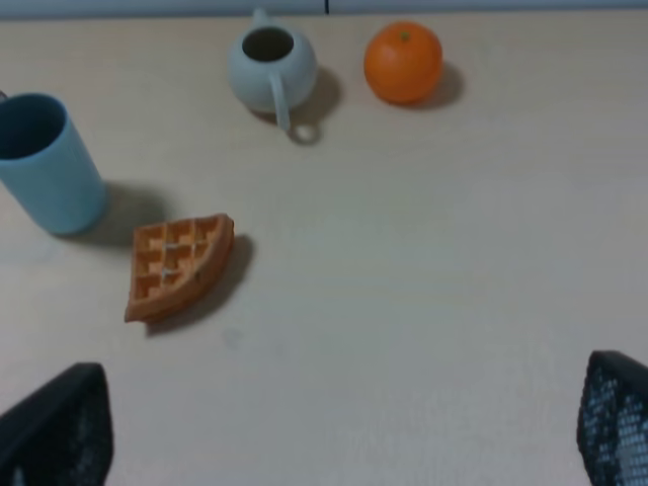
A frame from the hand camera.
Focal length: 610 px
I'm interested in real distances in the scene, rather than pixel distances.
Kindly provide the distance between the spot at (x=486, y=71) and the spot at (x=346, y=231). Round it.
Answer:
Approx. 0.24 metres
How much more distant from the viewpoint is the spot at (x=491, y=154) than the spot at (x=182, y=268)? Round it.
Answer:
Approx. 0.08 metres
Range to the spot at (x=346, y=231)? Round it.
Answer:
Approx. 0.53 metres
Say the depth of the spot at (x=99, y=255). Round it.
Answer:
Approx. 0.53 metres
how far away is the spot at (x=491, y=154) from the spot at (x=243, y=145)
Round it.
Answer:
Approx. 0.23 metres
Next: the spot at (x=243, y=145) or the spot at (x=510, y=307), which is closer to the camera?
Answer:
The spot at (x=510, y=307)
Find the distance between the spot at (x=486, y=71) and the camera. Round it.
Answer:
Approx. 0.63 metres
